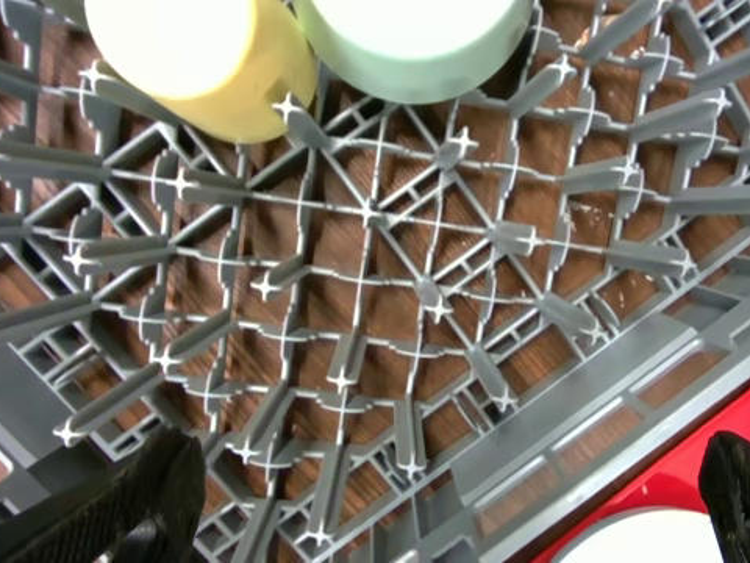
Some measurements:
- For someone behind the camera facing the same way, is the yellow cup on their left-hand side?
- yes
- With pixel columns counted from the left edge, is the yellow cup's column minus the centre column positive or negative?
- negative
